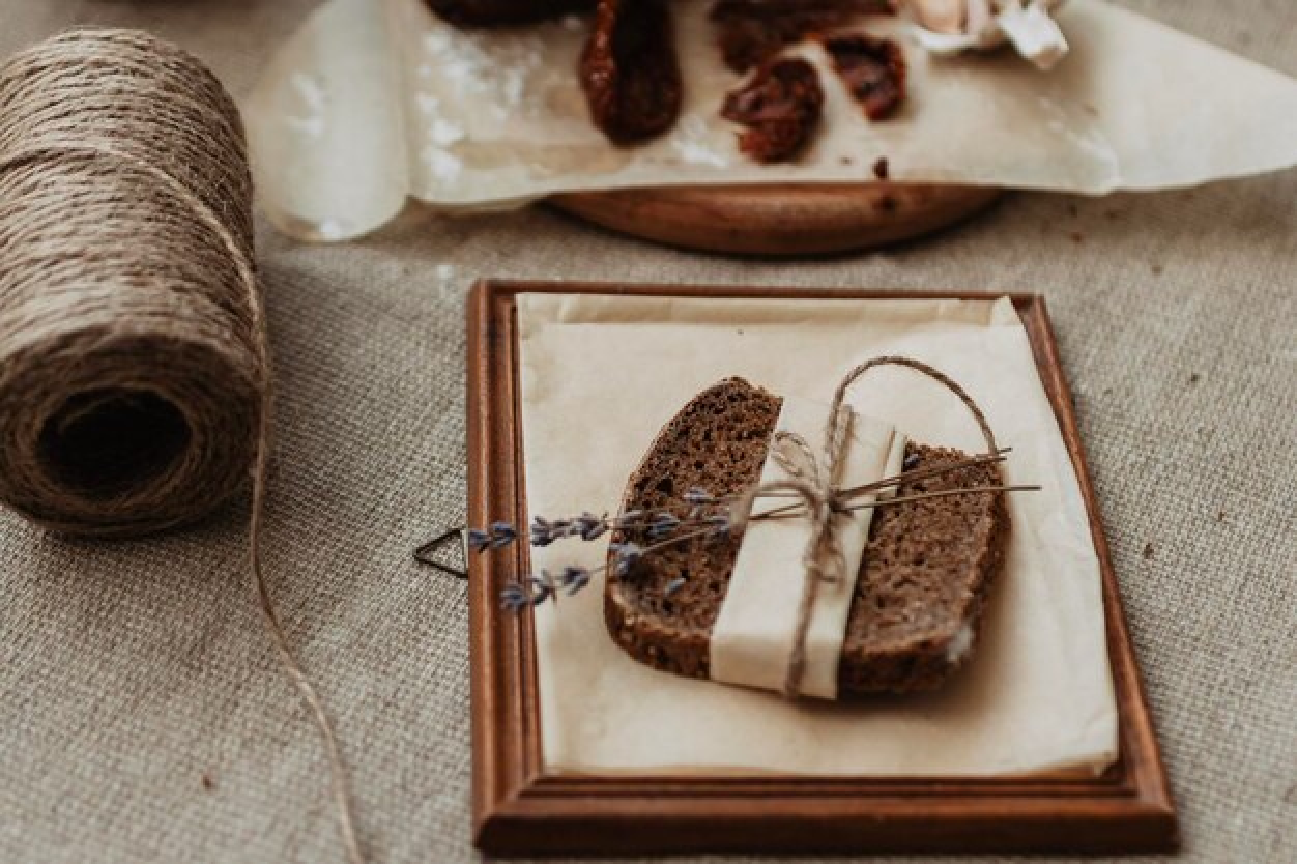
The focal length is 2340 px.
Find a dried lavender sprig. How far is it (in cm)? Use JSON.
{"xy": [589, 527], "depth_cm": 64.2}
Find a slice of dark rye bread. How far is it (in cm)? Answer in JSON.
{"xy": [889, 585], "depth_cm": 63.5}
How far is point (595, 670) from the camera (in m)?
0.64
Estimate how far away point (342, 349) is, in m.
0.75
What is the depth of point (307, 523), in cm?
69.4
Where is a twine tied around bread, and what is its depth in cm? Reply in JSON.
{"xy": [827, 494], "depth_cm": 64.3}
